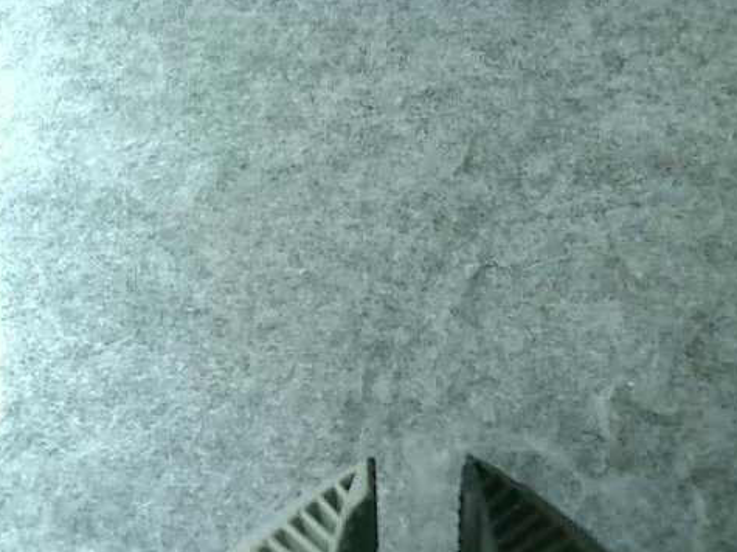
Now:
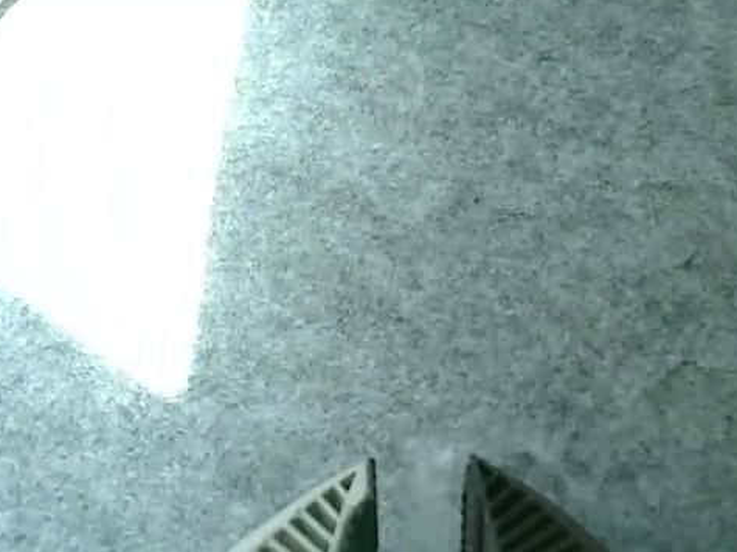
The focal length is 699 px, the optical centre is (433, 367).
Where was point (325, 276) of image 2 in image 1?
[112, 292]
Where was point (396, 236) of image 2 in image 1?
[171, 229]
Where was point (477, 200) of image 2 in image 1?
[243, 167]
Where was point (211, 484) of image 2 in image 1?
[52, 535]
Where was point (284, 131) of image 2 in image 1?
[32, 155]
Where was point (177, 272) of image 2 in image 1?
out of view
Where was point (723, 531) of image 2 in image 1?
[560, 423]
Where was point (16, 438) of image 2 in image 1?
out of view
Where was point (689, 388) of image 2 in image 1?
[497, 293]
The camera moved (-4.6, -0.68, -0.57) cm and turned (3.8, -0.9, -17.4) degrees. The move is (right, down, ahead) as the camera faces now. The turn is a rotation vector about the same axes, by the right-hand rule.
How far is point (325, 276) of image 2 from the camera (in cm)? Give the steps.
Match in image 1: (112, 292)
Lens distortion: small
With the camera's turn undone = (112, 292) rotated by (-3.8, 0.9, 17.4) degrees = (157, 249)
Parallax in x = 157 - 325 = -168 px
Pixels from centre = 157 - 433 = -276 px
Depth = (focal length × move right - pixels from centre × move ahead) / parallax = (699 × (-4.6) - (-276) × (-0.57)) / (-168) = (-3215.4 - 157.32) / (-168) = -3372.72 / (-168) = 20.1 cm
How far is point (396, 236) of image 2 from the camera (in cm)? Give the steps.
Match in image 1: (171, 229)
Lens distortion: small
With the camera's turn undone = (171, 229) rotated by (-3.8, 0.9, 17.4) degrees = (232, 208)
Parallax in x = 232 - 396 = -164 px
Pixels from centre = 232 - 433 = -201 px
Depth = (focal length × move right - pixels from centre × move ahead) / parallax = (699 × (-4.6) - (-201) × (-0.57)) / (-164) = (-3215.4 - 114.57) / (-164) = -3329.97 / (-164) = 20.3 cm
